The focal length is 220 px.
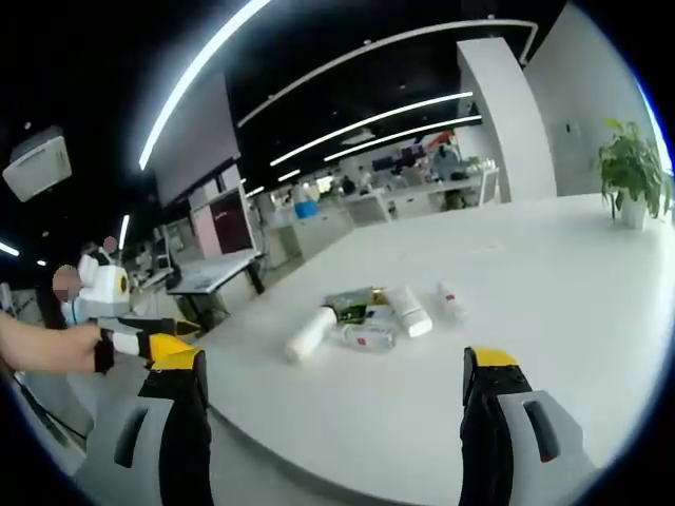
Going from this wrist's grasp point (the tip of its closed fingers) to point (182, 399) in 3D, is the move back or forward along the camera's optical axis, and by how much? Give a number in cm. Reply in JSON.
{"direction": "back", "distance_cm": 7.1}

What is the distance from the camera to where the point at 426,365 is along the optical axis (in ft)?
0.84

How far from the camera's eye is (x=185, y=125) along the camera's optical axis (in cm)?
60.3

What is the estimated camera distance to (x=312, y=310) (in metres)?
0.52

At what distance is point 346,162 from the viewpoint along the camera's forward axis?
5908mm

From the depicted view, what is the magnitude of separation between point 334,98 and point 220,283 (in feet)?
13.05

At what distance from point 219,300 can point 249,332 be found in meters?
1.68

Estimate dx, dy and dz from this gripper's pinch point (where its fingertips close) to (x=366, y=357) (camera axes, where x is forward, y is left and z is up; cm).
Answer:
(18.7, -3.9, -10.5)

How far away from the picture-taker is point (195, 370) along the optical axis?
7.5cm

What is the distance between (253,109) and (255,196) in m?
2.61

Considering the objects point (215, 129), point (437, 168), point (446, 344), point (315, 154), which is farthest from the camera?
point (315, 154)

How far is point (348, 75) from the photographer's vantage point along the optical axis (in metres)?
2.66

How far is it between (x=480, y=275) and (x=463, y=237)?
280 mm

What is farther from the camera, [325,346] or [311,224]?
[311,224]

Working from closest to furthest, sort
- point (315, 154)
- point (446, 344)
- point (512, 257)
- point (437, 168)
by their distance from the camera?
point (446, 344), point (512, 257), point (437, 168), point (315, 154)

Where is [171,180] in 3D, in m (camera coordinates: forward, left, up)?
(0.712, 0.674, 0.304)

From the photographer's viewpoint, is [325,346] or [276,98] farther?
[276,98]

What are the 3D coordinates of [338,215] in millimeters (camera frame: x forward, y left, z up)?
(2780, -53, 481)

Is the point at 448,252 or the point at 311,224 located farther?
the point at 311,224

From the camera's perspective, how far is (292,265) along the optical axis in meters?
3.74

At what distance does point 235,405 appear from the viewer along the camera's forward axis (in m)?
0.27

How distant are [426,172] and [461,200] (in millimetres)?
1233

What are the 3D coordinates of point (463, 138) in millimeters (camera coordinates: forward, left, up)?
(4565, -3400, 3023)

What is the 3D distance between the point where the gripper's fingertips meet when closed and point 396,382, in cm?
18.0

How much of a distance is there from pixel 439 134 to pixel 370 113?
83.50 inches

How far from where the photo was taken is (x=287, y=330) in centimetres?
46.4

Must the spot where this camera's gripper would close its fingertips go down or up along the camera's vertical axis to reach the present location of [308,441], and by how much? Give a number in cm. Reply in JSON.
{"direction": "down", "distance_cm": 16.5}
